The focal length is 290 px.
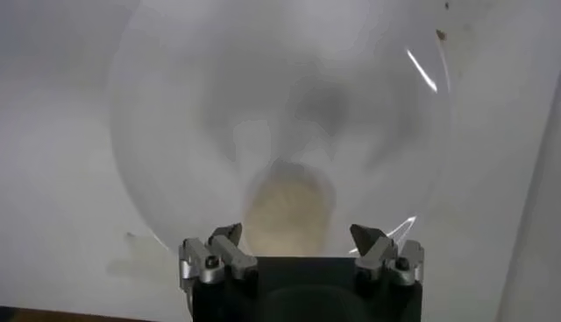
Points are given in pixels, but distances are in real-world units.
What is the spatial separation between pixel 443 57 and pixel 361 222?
7.37 inches

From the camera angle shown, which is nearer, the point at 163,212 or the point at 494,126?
the point at 163,212

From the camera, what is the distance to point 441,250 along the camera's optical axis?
12.51 inches

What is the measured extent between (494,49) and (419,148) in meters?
0.14

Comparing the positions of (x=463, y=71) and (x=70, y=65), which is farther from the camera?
(x=463, y=71)

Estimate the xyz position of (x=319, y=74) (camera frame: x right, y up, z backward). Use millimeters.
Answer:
(35, 86, -281)

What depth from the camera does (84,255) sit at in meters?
0.28

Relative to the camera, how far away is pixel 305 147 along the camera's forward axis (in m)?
0.29

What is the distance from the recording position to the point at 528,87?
0.31 meters

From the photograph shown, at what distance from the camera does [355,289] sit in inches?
5.36

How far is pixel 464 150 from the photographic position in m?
0.31

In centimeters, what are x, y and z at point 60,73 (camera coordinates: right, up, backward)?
(-20.1, 8.0, -25.6)

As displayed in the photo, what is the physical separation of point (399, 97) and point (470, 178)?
4.91 inches

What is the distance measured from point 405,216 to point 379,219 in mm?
30

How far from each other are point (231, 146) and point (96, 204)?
0.458 feet

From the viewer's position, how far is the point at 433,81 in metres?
0.29

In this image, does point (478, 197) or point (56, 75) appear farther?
point (478, 197)

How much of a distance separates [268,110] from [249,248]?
0.14m

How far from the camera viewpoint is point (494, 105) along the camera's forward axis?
1.023 feet

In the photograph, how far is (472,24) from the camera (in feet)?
0.98

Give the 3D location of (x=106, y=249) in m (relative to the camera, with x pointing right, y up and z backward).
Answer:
(-0.172, -0.085, -0.277)
